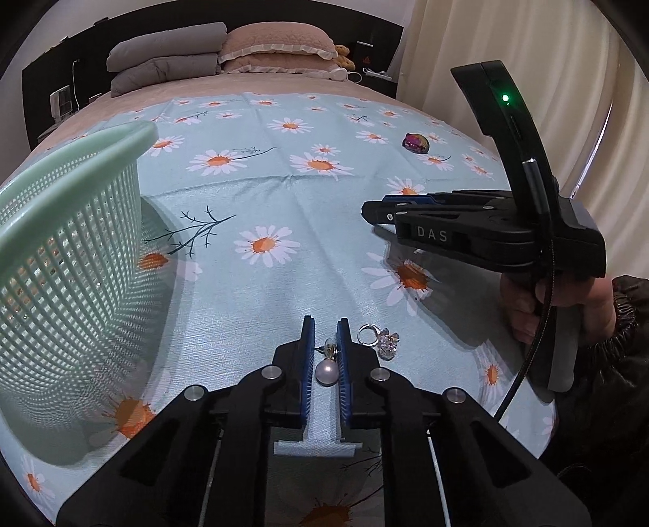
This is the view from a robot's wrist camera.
<question>The pearl earring at pixel column 325, row 372 is how far from the camera? No need to be exact.</question>
<answer>11 cm</answer>
<question>Work out how far the point at column 501, row 341 is from the camera's viewpoint. No need to be exact.</question>
<answer>14 cm</answer>
<question>Taking the point at column 403, row 216 as the closer one, how much farther is the point at column 184, row 113? No need to be exact.</question>
<answer>19 cm</answer>
<question>Can you tell if the point at column 416, row 198 is closer to the camera than the point at column 126, row 321? Reply YES or NO.</question>
<answer>NO</answer>
<question>Looking at this photo, what's the depth of the point at column 311, row 79? No need to be exact.</question>
<answer>88 cm</answer>
